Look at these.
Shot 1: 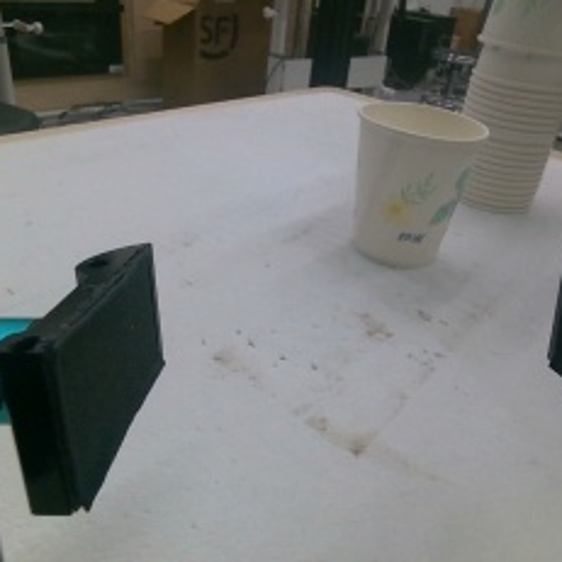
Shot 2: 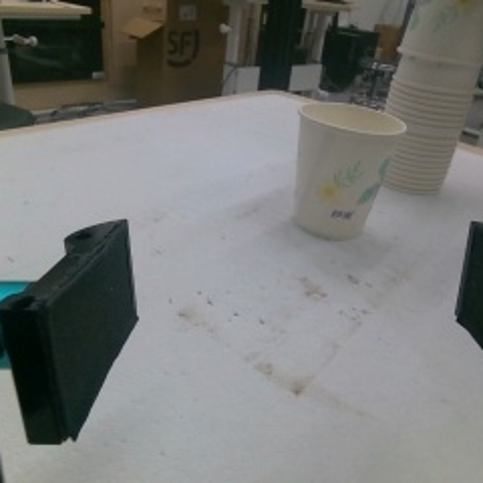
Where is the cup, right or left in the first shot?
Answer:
right
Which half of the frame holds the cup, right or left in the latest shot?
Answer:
right
